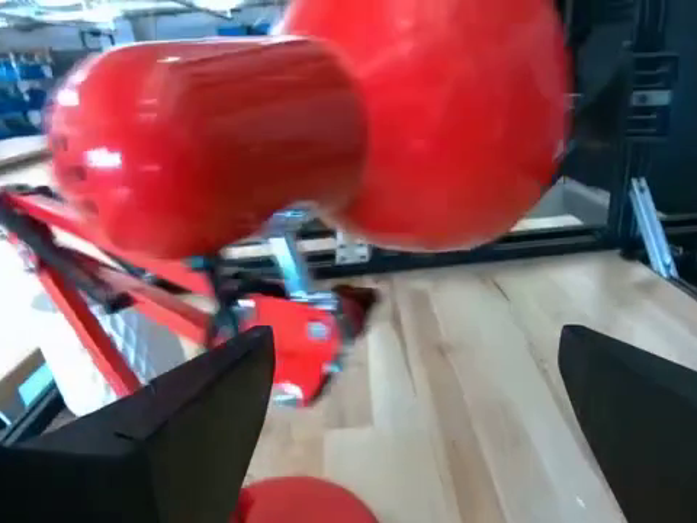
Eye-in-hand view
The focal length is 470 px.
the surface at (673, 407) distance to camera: 7 centimetres
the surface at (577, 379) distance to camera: 9 centimetres
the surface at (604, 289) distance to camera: 58 centimetres
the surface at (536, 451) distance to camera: 36 centimetres
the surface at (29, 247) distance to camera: 22 centimetres
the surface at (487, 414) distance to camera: 41 centimetres
